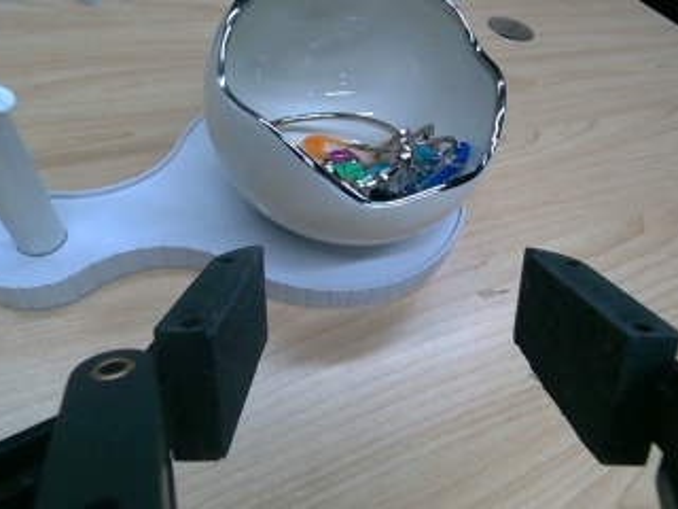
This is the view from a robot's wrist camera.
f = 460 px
Tell me the distance from the viewpoint to the bowl at pixel [323, 109]. 0.262 metres
In the actual world, point [3, 204] is how far from point [308, 399]? 0.145 metres
Which sits closer to the camera, point [431, 138] or point [79, 66], in this frame? Point [431, 138]
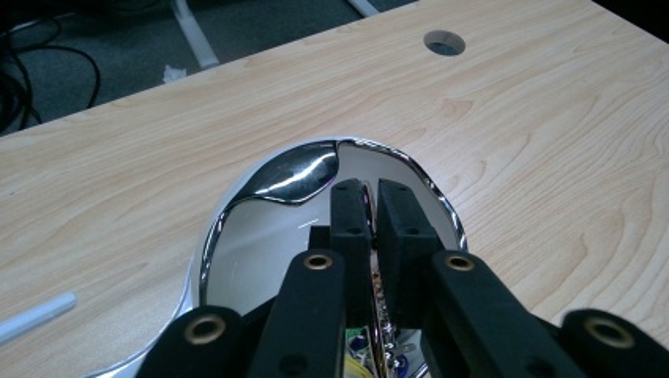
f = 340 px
Tell me the distance from the viewpoint to the shiny bowl at pixel [295, 177]. 0.148 metres
In the actual world, the wooden table at pixel [554, 128] is how far from point [172, 137]? 0.363 metres
Which sits closer to the camera, point [104, 214] or point [172, 137], in this frame? Point [104, 214]
